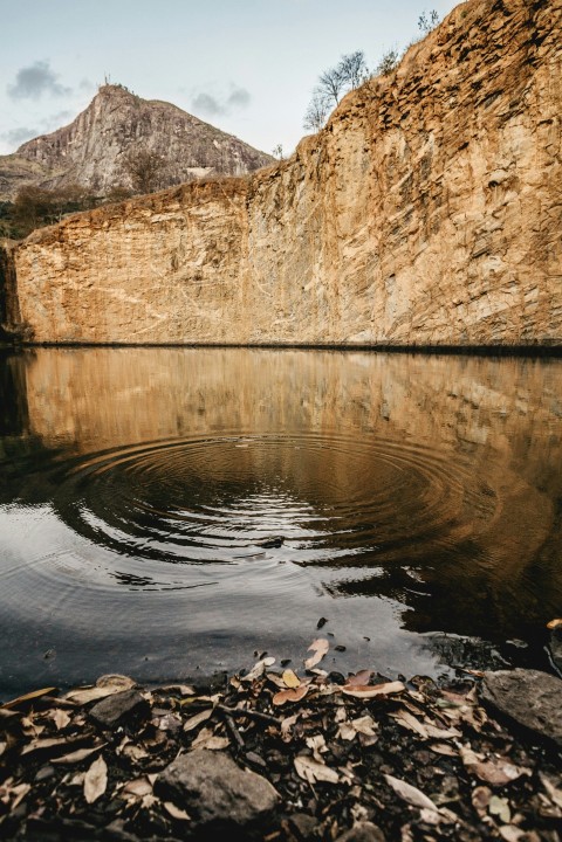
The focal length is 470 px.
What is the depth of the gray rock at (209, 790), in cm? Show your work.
Edge pixels: (179, 756), (258, 835)
Actual size ≈ 29.9 cm
Size in pixels = √((258 - 179)² + (835 - 756)²) = 112 px
Depth = focal length × actual size / size in pixels = 470 × 29.9 / 112 = 125.5 cm
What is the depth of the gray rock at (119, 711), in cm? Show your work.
Edge pixels: (90, 719), (147, 699)
Actual size ≈ 20.2 cm
Size in pixels = √((147 - 90)² + (719 - 699)²) = 60 px
Depth = focal length × actual size / size in pixels = 470 × 20.2 / 60 = 158.2 cm
